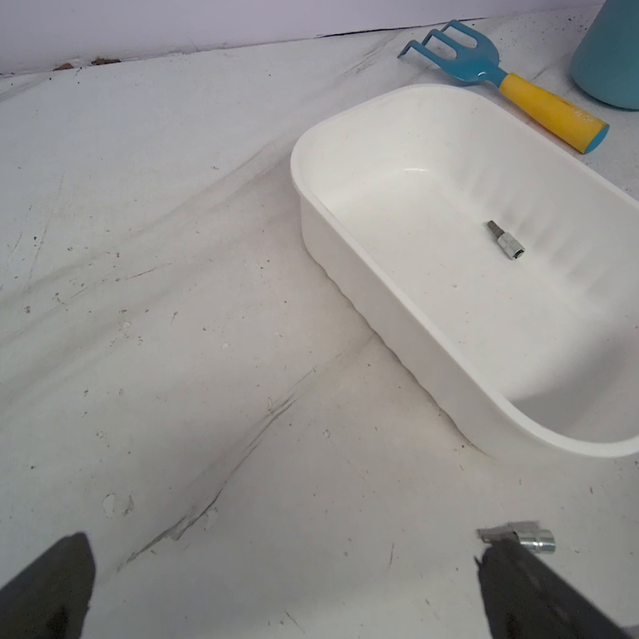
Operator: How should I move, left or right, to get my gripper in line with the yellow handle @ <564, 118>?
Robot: Easy: right.
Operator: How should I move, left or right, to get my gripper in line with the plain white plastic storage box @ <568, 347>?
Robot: Easy: right.
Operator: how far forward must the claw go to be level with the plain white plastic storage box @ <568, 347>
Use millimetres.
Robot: 170 millimetres more.
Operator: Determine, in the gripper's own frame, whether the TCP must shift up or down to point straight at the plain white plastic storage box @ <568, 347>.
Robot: The gripper should go down.
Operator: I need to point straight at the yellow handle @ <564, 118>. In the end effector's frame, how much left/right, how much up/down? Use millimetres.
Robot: Move the gripper 243 millimetres right and 83 millimetres up.
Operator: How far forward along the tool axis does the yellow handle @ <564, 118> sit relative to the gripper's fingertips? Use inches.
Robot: 13.4 inches in the pointing direction.
